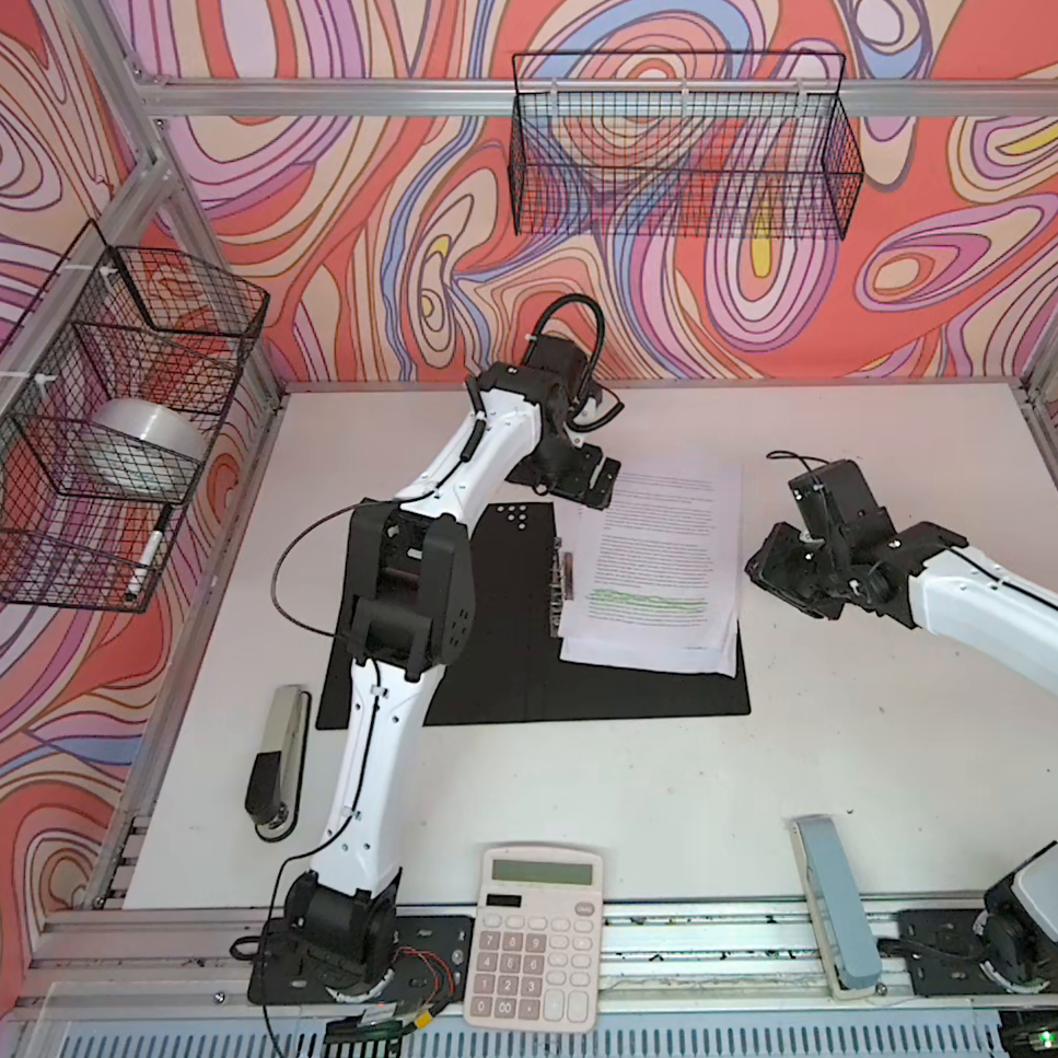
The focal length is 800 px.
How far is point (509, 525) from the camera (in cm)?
107.2
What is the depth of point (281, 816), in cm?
81.8
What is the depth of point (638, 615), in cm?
97.9
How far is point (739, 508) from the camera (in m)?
1.079
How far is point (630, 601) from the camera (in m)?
0.992
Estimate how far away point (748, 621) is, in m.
0.979
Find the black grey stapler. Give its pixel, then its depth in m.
(272, 788), 0.798 m
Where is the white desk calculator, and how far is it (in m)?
(541, 908), 0.755 m
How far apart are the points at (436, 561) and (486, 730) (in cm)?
36.9
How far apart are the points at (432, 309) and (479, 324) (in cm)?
7.1
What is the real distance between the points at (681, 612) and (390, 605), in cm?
43.5
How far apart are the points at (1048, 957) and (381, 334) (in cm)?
107.6
